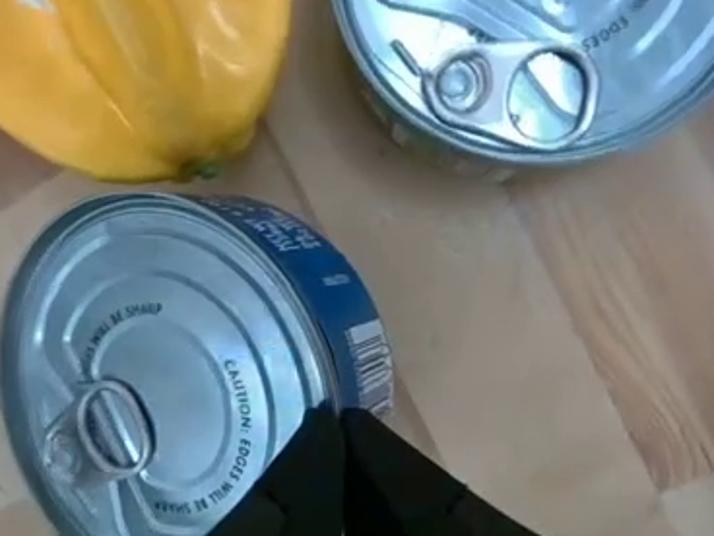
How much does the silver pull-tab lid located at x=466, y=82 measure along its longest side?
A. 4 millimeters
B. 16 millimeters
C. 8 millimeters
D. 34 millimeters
D
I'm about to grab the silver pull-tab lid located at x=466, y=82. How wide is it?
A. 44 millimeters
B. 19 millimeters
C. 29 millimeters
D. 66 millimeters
B
